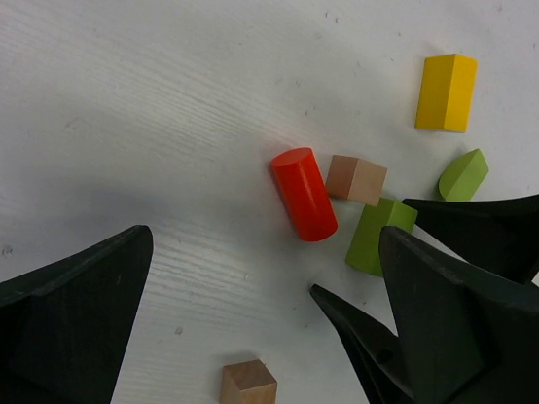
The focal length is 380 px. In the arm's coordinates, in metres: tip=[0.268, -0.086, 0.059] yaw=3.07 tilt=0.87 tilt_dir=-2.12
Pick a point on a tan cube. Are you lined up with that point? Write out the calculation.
Tan cube: at (356, 180)
Going straight down, the gripper lands at: (208, 224)
Error right in the picture ~ 0.082 m
Error up in the picture ~ 0.023 m
Picture right, in the arm's axes = (cos(yaw), sin(yaw)) = (cos(3.07), sin(3.07)) = (-0.997, 0.072)
Picture up, in the arm's axes = (-sin(yaw), cos(yaw)) = (-0.072, -0.997)
Move = error right * picture right + error up * picture up = 0.082 * (-0.997, 0.072) + 0.023 * (-0.072, -0.997) = (-0.083, -0.017) m
Goal = tip + move = (0.268, -0.086) + (-0.083, -0.017) = (0.185, -0.103) m
Distance to move = sqrt((-0.083)**2 + (-0.017)**2) = 0.085 m
Lined up (within 0.02 m)? 0.085 >= 0.02, so no
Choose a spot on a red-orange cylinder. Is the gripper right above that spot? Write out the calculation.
Red-orange cylinder: at (305, 194)
Going straight down, the gripper lands at: (208, 224)
Error right in the picture ~ 0.048 m
Error up in the picture ~ 0.016 m
Picture right, in the arm's axes = (cos(yaw), sin(yaw)) = (cos(3.07), sin(3.07)) = (-0.997, 0.072)
Picture up, in the arm's axes = (-sin(yaw), cos(yaw)) = (-0.072, -0.997)
Move = error right * picture right + error up * picture up = 0.048 * (-0.997, 0.072) + 0.016 * (-0.072, -0.997) = (-0.049, -0.012) m
Goal = tip + move = (0.268, -0.086) + (-0.049, -0.012) = (0.219, -0.098) m
Distance to move = sqrt((-0.049)**2 + (-0.012)**2) = 0.050 m
Lined up (within 0.02 m)? 0.050 >= 0.02, so no
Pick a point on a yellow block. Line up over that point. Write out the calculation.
Yellow block: at (447, 92)
Going straight down, the gripper lands at: (208, 224)
Error right in the picture ~ 0.157 m
Error up in the picture ~ 0.080 m
Picture right, in the arm's axes = (cos(yaw), sin(yaw)) = (cos(3.07), sin(3.07)) = (-0.997, 0.072)
Picture up, in the arm's axes = (-sin(yaw), cos(yaw)) = (-0.072, -0.997)
Move = error right * picture right + error up * picture up = 0.157 * (-0.997, 0.072) + 0.080 * (-0.072, -0.997) = (-0.162, -0.068) m
Goal = tip + move = (0.268, -0.086) + (-0.162, -0.068) = (0.106, -0.154) m
Distance to move = sqrt((-0.162)**2 + (-0.068)**2) = 0.176 m
Lined up to begin with (within 0.02 m)? 0.176 >= 0.02, so no
